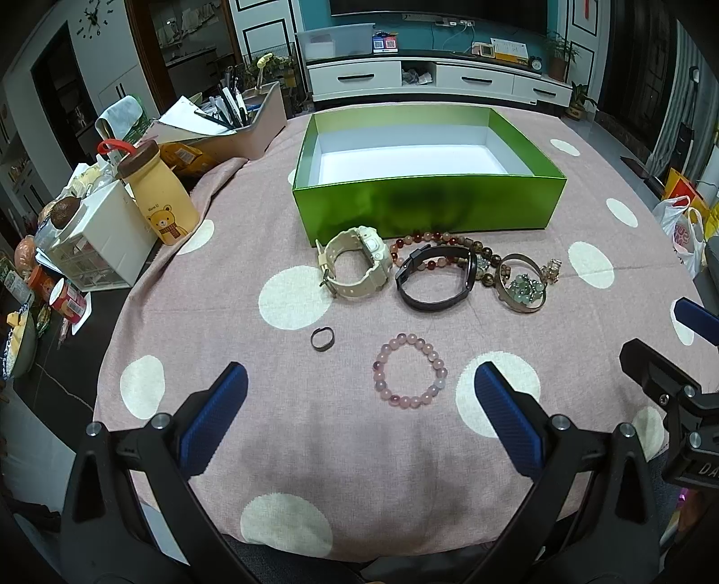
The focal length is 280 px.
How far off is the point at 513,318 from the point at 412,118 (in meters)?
0.313

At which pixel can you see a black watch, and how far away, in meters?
(436, 279), 0.246 meters

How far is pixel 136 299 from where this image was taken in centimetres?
24.8

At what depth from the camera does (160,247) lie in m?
0.326

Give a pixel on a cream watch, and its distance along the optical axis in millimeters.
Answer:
[355, 265], 266 millimeters

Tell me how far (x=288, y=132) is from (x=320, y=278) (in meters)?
0.382

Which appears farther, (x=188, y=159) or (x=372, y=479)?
(x=188, y=159)

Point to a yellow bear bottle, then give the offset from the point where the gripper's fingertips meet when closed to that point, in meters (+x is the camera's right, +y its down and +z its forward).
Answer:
(157,198), offset (-0.253, -0.144, 0.137)

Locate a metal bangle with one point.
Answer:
[521, 283]

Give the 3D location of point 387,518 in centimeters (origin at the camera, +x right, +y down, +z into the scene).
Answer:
(1.9, 15.9, 13.7)

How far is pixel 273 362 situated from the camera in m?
0.214

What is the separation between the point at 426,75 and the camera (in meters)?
1.470

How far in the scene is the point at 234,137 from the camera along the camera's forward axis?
382 mm

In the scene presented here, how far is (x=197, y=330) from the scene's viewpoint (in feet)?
0.781

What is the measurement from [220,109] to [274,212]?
26.5 centimetres

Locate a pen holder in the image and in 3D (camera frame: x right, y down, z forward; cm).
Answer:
[243, 121], at (-20.4, -28.6, 39.2)

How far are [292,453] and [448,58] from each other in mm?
2079

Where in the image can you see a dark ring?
[322, 338]

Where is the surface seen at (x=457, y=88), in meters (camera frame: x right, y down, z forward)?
(0.677, -1.361, 1.467)

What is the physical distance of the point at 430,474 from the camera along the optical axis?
15.3 centimetres

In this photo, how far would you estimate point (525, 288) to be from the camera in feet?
0.718

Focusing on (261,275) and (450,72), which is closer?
(261,275)

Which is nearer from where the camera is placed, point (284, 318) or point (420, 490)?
point (420, 490)
